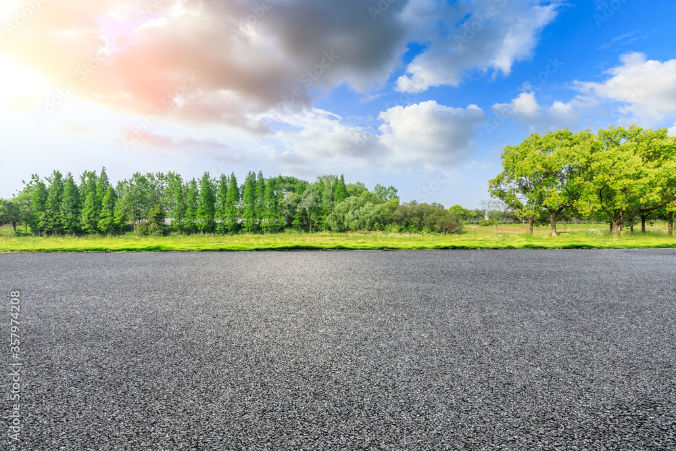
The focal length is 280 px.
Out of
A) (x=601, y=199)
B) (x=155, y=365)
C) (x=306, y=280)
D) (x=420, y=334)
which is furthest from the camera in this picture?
(x=601, y=199)

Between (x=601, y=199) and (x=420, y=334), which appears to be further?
(x=601, y=199)

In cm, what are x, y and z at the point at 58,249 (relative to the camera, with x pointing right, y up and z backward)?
(-1208, -102, -1206)

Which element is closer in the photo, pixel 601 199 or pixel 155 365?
pixel 155 365

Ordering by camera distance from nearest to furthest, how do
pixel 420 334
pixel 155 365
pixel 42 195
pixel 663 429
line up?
pixel 663 429, pixel 155 365, pixel 420 334, pixel 42 195

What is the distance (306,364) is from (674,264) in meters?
13.3

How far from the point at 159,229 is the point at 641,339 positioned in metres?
45.6

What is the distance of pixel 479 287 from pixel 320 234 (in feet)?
97.7

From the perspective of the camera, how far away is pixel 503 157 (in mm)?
28344

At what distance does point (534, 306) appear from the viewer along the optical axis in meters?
4.73

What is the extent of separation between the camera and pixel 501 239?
19906mm

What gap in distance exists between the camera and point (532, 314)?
14.3 feet

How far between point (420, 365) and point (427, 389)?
0.39 meters

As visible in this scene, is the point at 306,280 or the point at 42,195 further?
the point at 42,195

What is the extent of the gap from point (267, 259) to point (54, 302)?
5.66 metres

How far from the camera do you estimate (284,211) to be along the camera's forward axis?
142 feet

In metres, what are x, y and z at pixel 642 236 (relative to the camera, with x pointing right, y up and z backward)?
(24.54, -0.93, -22.50)

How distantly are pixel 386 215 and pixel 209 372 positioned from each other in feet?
112

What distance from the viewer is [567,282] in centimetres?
657

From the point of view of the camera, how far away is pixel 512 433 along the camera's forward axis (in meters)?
1.89

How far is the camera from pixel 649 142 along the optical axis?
23984 mm

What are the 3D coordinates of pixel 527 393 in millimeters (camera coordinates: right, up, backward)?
(1593, -1414, -2346)

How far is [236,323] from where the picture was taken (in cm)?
389
